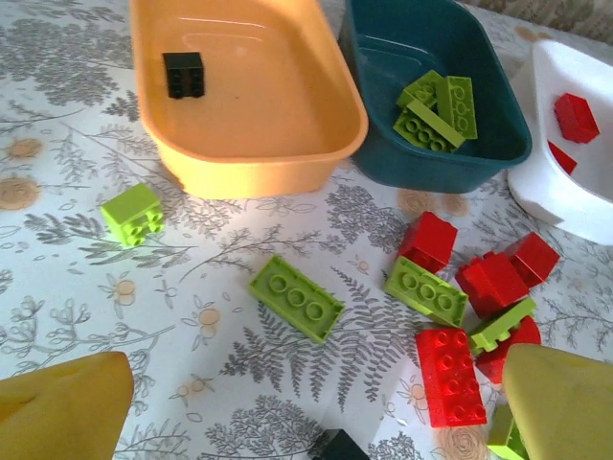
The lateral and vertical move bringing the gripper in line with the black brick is 10.9 centimetres to the left and 5.5 centimetres up.
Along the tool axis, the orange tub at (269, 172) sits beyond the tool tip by 18.1 centimetres.
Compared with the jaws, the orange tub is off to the left.
